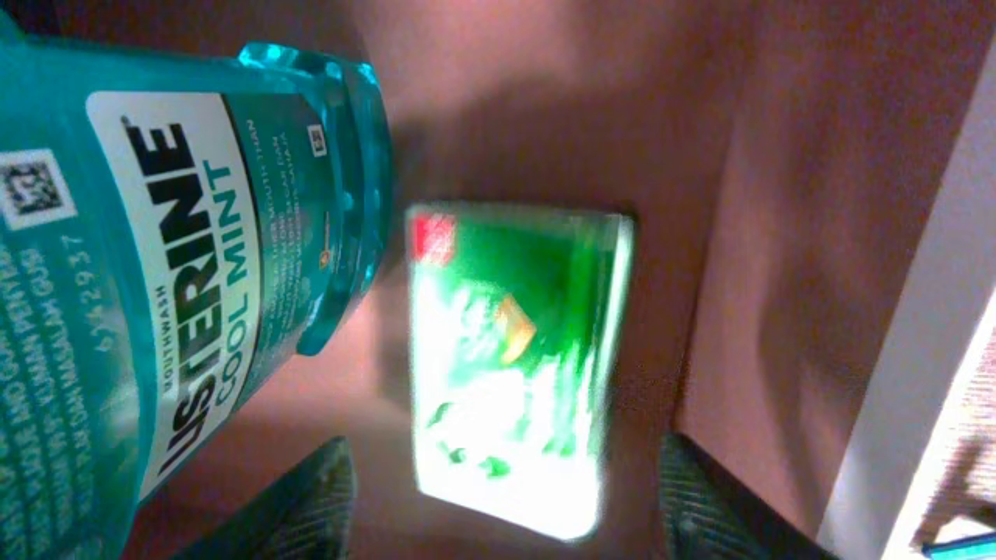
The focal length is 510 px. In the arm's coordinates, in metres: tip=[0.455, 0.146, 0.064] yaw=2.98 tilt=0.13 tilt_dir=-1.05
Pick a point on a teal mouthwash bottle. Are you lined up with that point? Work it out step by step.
Teal mouthwash bottle: at (195, 170)
Spot straight below the gripper: (508, 350)
Error right in the picture: about -0.039 m
Error up in the picture: about 0.055 m
Picture right, in the arm's axes = (cos(yaw), sin(yaw)) = (cos(2.98), sin(2.98)) = (-0.987, 0.161)
Picture up, in the arm's axes = (-sin(yaw), cos(yaw)) = (-0.161, -0.987)
Move = error right * picture right + error up * picture up = -0.039 * (-0.987, 0.161) + 0.055 * (-0.161, -0.987) = (0.030, -0.061) m
Target = tip + move = (0.455, 0.146) + (0.030, -0.061) = (0.485, 0.085) m
Length of the move = sqrt(0.030^2 + (-0.061)^2) = 0.068 m
Lined up (within 0.02 m)? 0.068 >= 0.02, so no
